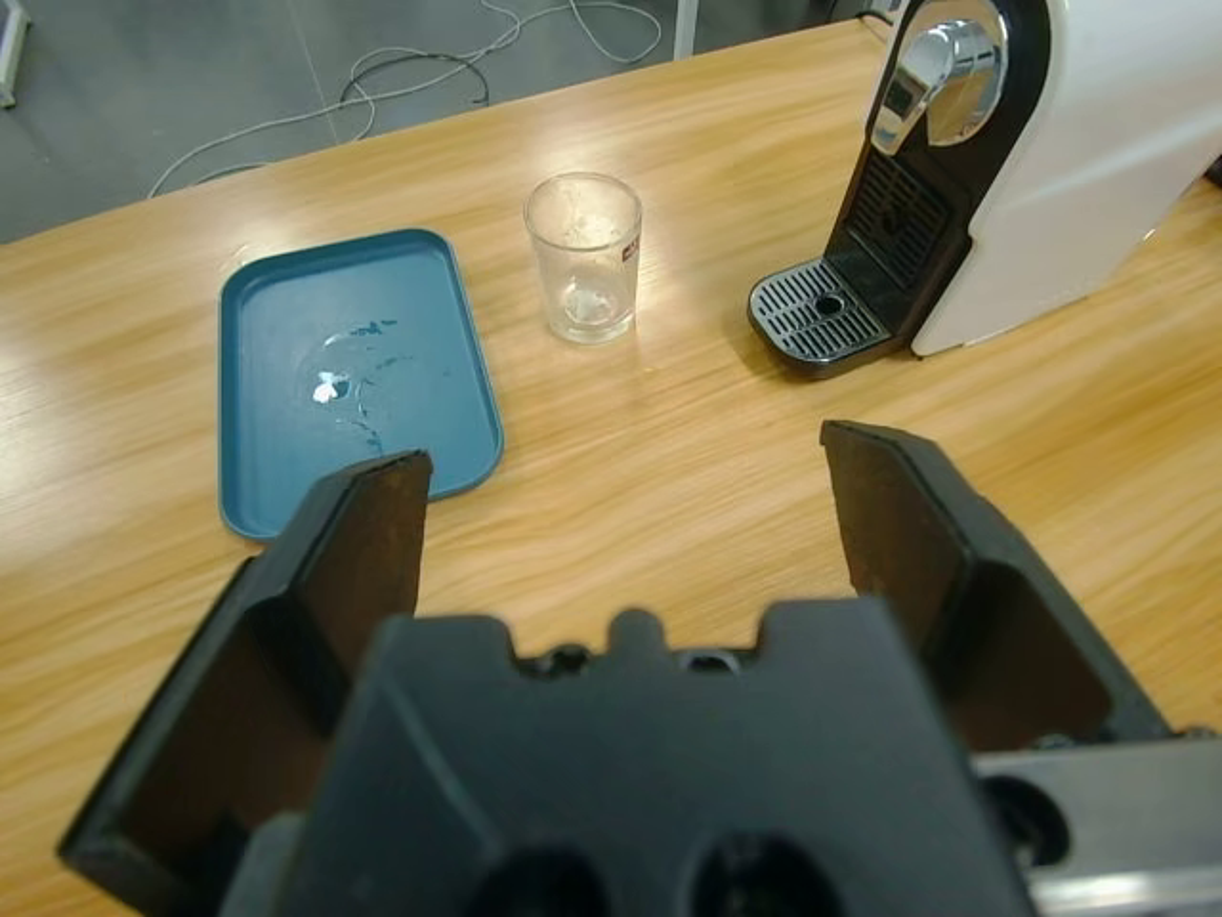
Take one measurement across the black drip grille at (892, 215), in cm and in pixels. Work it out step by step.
Actual size ≈ 5.0 cm
Edge pixels: (866, 247), (919, 184)
Size in pixels = √((919 − 866)² + (247 − 184)²) = 82 px
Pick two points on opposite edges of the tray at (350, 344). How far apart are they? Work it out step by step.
Actual size ≈ 17.2 cm
Edge pixels: (220, 409), (478, 347)
Size in pixels = √((478 − 220)² + (409 − 347)²) = 265 px
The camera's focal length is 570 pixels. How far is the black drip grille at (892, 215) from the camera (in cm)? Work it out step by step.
Distance from the camera = focal length × actual size ÷ size in pixels = 570 × 5.0 ÷ 82 = 34.8 cm
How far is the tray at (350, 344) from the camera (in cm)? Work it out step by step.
Distance from the camera = focal length × actual size ÷ size in pixels = 570 × 17.2 ÷ 265 = 37.0 cm
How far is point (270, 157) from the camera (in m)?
1.680
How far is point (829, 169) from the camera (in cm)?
49.3
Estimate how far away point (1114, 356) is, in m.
0.400
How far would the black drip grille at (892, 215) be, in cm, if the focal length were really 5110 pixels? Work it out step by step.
Distance from the camera = focal length × actual size ÷ size in pixels = 5110 × 5.0 ÷ 82 = 311.6 cm
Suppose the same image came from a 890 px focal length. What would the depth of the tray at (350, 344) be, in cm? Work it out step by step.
Distance from the camera = focal length × actual size ÷ size in pixels = 890 × 17.2 ÷ 265 = 57.8 cm
